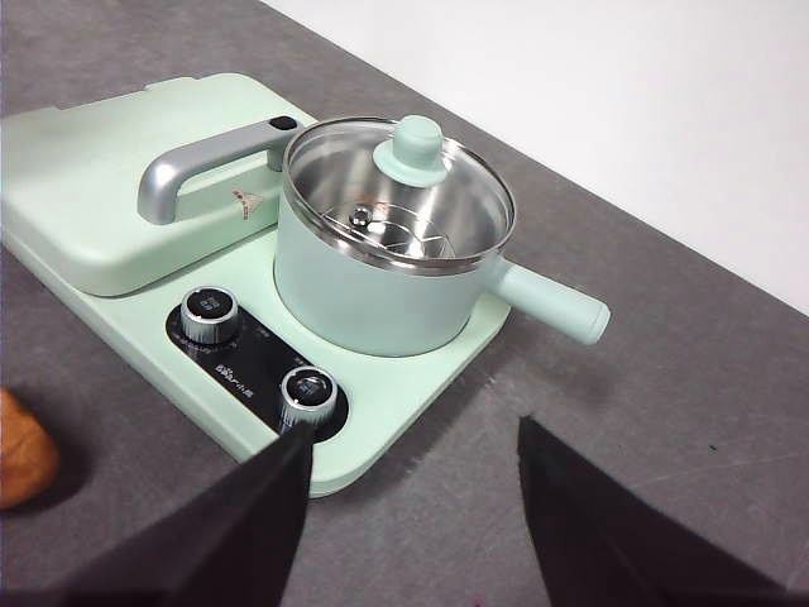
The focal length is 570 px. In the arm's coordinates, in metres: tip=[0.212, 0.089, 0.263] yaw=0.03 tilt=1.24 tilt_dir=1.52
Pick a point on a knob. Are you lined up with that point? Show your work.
Knob: pixel (209, 310)
Going straight down, the gripper lands: below the picture
Gap right in the picture ≈ -0.094 m
Gap up in the picture ≈ 0.189 m
Picture right, in the arm's axes = (cos(yaw), sin(yaw)) = (cos(0.03), sin(0.03)) = (1.000, 0.030)
Picture up, in the arm's axes = (-sin(yaw), cos(yaw)) = (-0.030, 1.000)
Move = gap right · picture right + gap up · picture up = -0.094 · (1.000, 0.030) + 0.189 · (-0.030, 1.000) = (-0.100, 0.186) m
New position = tip + move = (0.212, 0.089) + (-0.100, 0.186) = (0.112, 0.275) m
Distance to move = √((-0.100)² + 0.186²) = 0.211 m
Lined up (within 0.02 m)? 0.211 ≥ 0.02, so no
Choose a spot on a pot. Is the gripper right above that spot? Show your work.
Pot: pixel (355, 272)
Going straight down, the gripper lands: below the picture
Gap right in the picture ≈ -0.011 m
Gap up in the picture ≈ 0.194 m
Picture right, in the arm's axes = (cos(yaw), sin(yaw)) = (cos(0.03), sin(0.03)) = (1.000, 0.030)
Picture up, in the arm's axes = (-sin(yaw), cos(yaw)) = (-0.030, 1.000)
Move = gap right · picture right + gap up · picture up = -0.011 · (1.000, 0.030) + 0.194 · (-0.030, 1.000) = (-0.017, 0.194) m
New position = tip + move = (0.212, 0.089) + (-0.017, 0.194) = (0.195, 0.283) m
Distance to move = √((-0.017)² + 0.194²) = 0.195 m
Lined up (within 0.02 m)? 0.195 ≥ 0.02, so no
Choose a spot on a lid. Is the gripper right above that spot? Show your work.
Lid: pixel (346, 163)
Going straight down, the gripper lands: below the picture
Gap right in the picture ≈ -0.029 m
Gap up in the picture ≈ 0.313 m
Picture right, in the arm's axes = (cos(yaw), sin(yaw)) = (cos(0.03), sin(0.03)) = (1.000, 0.030)
Picture up, in the arm's axes = (-sin(yaw), cos(yaw)) = (-0.030, 1.000)
Move = gap right · picture right + gap up · picture up = -0.029 · (1.000, 0.030) + 0.313 · (-0.030, 1.000) = (-0.038, 0.312) m
New position = tip + move = (0.212, 0.089) + (-0.038, 0.312) = (0.174, 0.401) m
Distance to move = √((-0.038)² + 0.312²) = 0.314 m
Lined up (within 0.02 m)? 0.314 ≥ 0.02, so no
